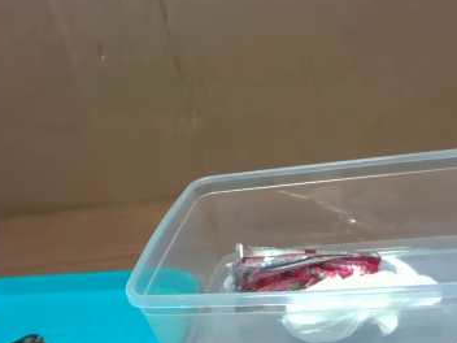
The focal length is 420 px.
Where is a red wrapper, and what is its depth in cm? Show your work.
Location: (269, 269)
Opposite edges: (234, 268), (361, 274)
Size in pixels = √((361 − 234)² + (274 − 268)²) = 127 px
Physical size ≈ 10.9 cm
Distance = focal length × physical size / size in pixels = 420 × 10.9 / 127 = 36.0 cm
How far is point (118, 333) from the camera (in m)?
0.39
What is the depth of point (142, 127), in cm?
61.5
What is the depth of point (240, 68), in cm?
56.2
